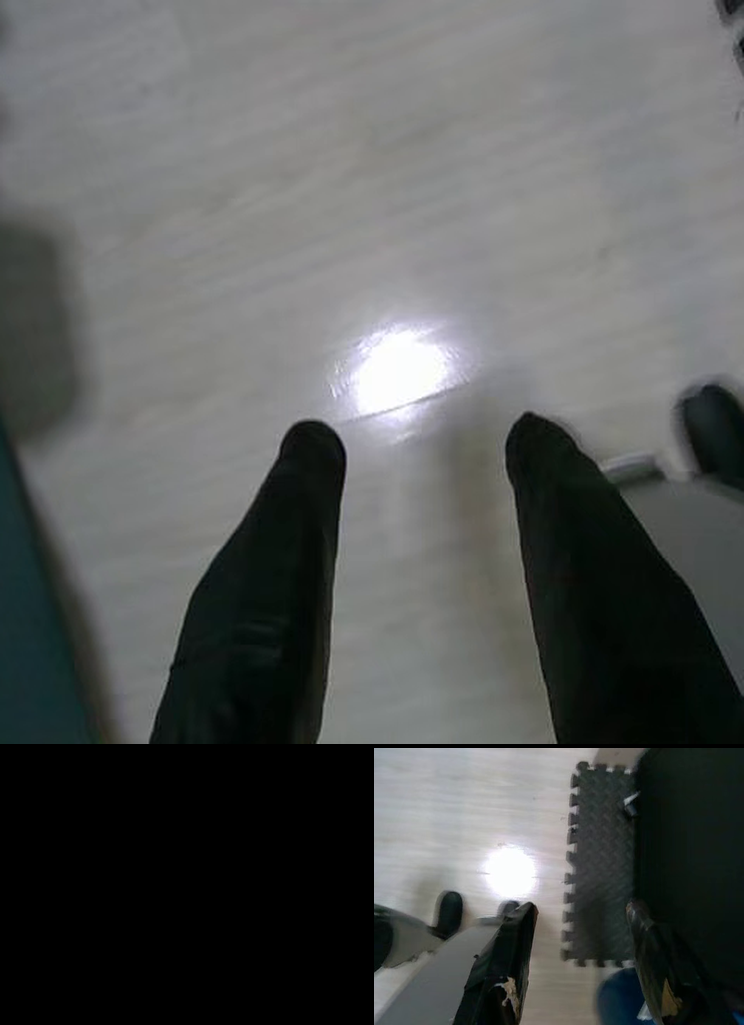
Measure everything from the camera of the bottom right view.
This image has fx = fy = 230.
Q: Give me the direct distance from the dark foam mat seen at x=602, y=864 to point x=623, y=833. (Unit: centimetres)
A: About 10.3 cm, straight-line.
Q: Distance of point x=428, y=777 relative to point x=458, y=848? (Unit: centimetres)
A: Best guess: 21.2 cm.
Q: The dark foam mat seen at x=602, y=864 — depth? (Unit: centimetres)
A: 65.6 cm, roughly.
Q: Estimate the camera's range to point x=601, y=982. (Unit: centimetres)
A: I'd estimate 66.6 cm.
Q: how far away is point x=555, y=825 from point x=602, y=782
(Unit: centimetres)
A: 17.7 cm
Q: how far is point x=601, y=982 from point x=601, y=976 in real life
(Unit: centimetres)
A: Estimated: 1.8 cm.
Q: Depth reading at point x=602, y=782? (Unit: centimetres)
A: It's roughly 65.1 cm from the lens.
